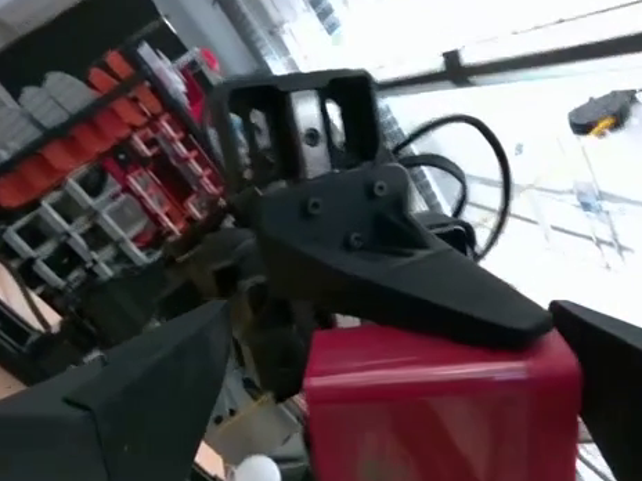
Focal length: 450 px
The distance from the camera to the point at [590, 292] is three hundred sixty-one centimetres.
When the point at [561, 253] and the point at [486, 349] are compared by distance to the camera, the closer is the point at [486, 349].
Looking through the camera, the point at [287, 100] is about fourteen centimetres away.
